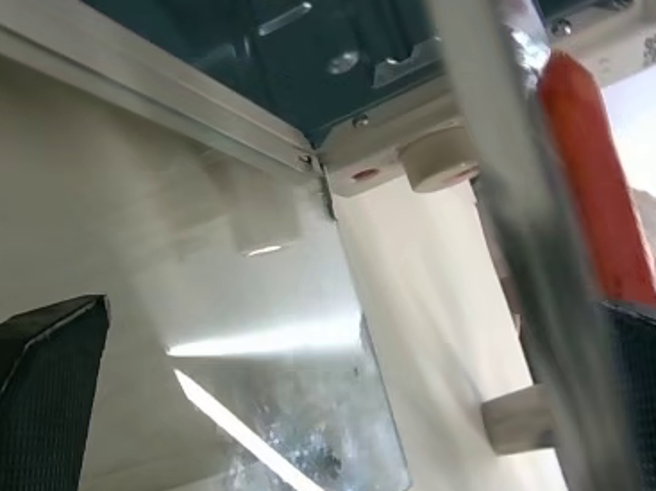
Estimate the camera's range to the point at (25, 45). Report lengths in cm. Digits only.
16.4
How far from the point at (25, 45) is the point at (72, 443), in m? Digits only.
0.115
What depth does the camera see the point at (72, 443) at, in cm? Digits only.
8.4
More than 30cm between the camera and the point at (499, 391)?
Yes
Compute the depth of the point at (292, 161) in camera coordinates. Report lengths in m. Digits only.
0.293
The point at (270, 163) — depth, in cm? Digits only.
27.7
